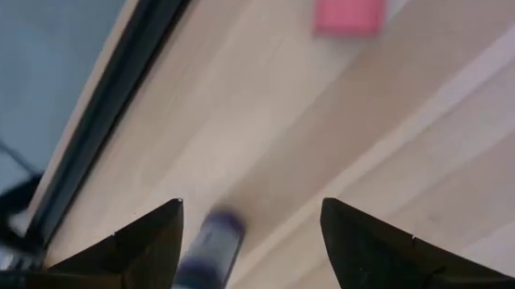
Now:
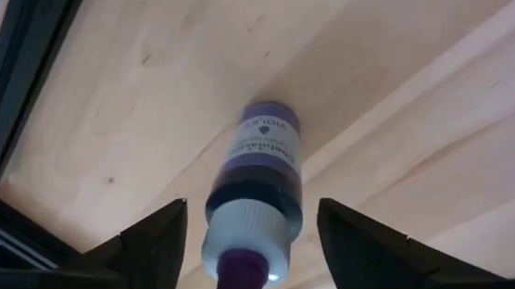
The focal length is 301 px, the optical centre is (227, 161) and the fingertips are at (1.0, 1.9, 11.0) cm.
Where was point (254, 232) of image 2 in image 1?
out of view
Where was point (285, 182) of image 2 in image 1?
[210, 284]
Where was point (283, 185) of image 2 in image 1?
[209, 286]
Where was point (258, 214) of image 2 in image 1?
out of view
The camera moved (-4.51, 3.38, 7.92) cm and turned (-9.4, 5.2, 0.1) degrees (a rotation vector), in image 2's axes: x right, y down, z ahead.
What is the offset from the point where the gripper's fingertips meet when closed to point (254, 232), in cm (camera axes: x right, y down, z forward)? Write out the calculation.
In image 1: out of view, so can't triangulate
Estimated depth ≈ 8.6 cm
Right of the camera = (x - centre x) * depth / focal length = (254 - 227) * 8.6 / 301 = 0.8 cm
Down from the camera = (y - centre y) * depth / focal length = (232 - 161) * 8.6 / 301 = 2.0 cm
From the fingertips = (right, down, depth) - fingertips = (0.8, 2.0, 8.6) - (1.0, 1.9, 11.0) = (-0.2, 0.1, -2.4) cm
Between the fingers? yes
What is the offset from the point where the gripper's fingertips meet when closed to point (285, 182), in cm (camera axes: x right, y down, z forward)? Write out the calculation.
In image 1: (210, 284)
Lens distortion: small
Without the rotation = (210, 284) rotated by (9.4, -5.2, -0.1) degrees = (184, 230)
Parallax in x = 184 - 285 = -101 px
Pixels from centre = 184 - 227 = -43 px
Depth = (focal length * move right - pixels from centre * move ahead) / parallax = (301 * (-4.51) - (-43) * 7.92) / (-101) = (-1357.51 - (-340.56)) / (-101) = -1016.95 / (-101) = 10.1 cm
Right of the camera = (x - centre x) * depth / focal length = (285 - 227) * 10.1 / 301 = 1.9 cm
Down from the camera = (y - centre y) * depth / focal length = (182 - 161) * 10.1 / 301 = 0.7 cm
From the fingertips = (right, down, depth) - fingertips = (1.9, 0.7, 10.1) - (1.0, 1.9, 11.0) = (0.9, -1.2, -0.9) cm
Between the fingers? maybe
